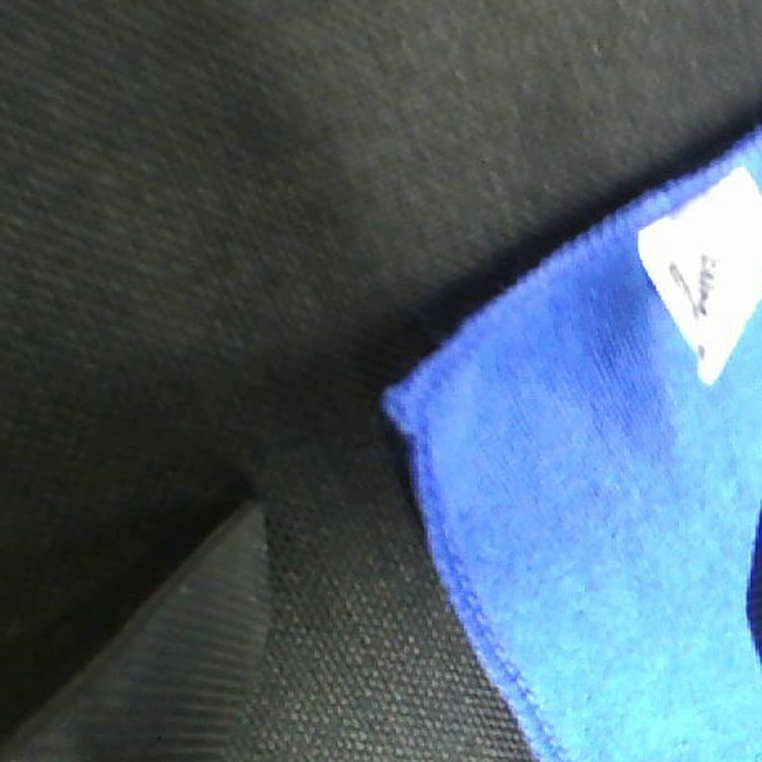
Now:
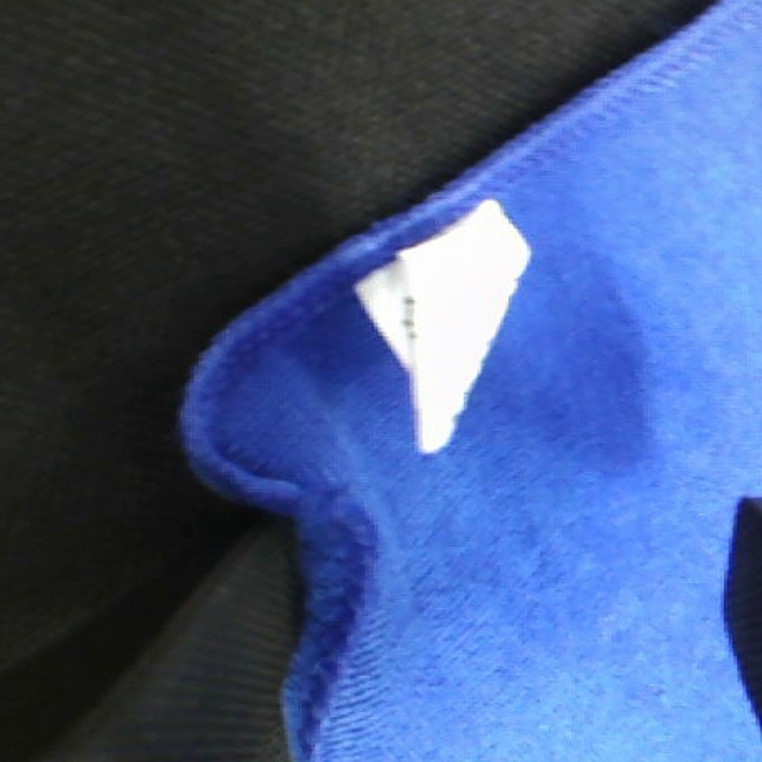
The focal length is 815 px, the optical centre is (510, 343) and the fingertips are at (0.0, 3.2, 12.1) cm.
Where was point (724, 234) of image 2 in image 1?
out of view
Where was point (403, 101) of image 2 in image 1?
[680, 79]
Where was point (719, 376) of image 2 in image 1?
out of view
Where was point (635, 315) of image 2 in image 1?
out of view
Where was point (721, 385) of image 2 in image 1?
out of view
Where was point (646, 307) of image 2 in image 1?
out of view
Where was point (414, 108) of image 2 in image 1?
[689, 85]
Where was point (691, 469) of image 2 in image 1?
out of view
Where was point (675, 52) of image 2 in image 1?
out of view
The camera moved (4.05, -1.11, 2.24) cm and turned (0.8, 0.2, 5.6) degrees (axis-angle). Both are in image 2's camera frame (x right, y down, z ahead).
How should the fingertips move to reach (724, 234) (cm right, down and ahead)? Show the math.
Same point in image 1: out of view, so can't triangulate
Depth ≈ 14.4 cm
Right of the camera = (x − centre x) × depth / focal length = (724 − 510) × 14.4 / 815 = 3.8 cm
Down from the camera = (y − centre y) × depth / focal length = (234 − 343) × 14.4 / 815 = -1.9 cm
From the fingertips = (right, down, depth) − fingertips = (3.8, -1.9, 14.4) − (0.0, 3.2, 12.1) = (3.8, -5.1, 2.3) cm
Between the fingers? no
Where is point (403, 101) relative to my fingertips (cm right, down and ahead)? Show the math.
Same point in image 1: (680, 79)
Lens distortion: small
Without the rotation = (680, 79) rotated by (-0.8, -0.2, -5.6) degrees = (650, 77)
Parallax in x = 650 − 403 = 247 px
Pixels from centre = 650 − 510 = 140 px
Depth = (focal length × move right − pixels from centre × move ahead) / parallax = (815 × 4.05 − 140 × 2.24) / 247 = (3300.75 − 313.6) / 247 = 2987.15 / 247 = 12.1 cm
Right of the camera = (x − centre x) × depth / focal length = (403 − 510) × 12.1 / 815 = -1.6 cm
Down from the camera = (y − centre y) × depth / focal length = (101 − 343) × 12.1 / 815 = -3.6 cm
From the fingertips = (right, down, depth) − fingertips = (-1.6, -3.6, 12.1) − (0.0, 3.2, 12.1) = (-1.6, -6.8, 0.0) cm
Between the fingers? no
